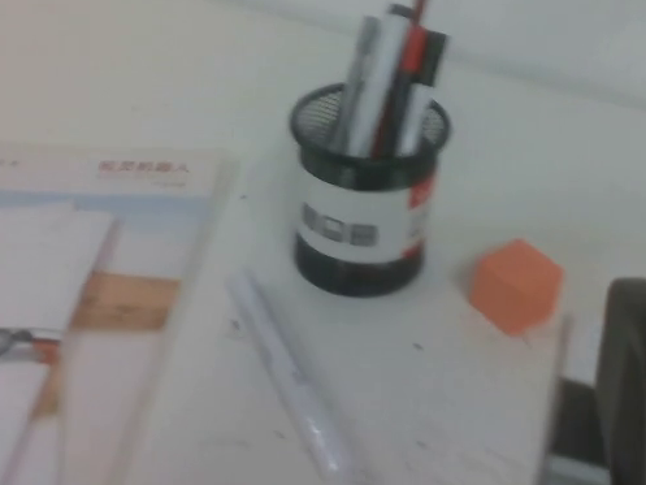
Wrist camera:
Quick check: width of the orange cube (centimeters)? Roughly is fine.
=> About 5 cm
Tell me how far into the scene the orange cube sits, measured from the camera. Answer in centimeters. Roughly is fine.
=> About 44 cm
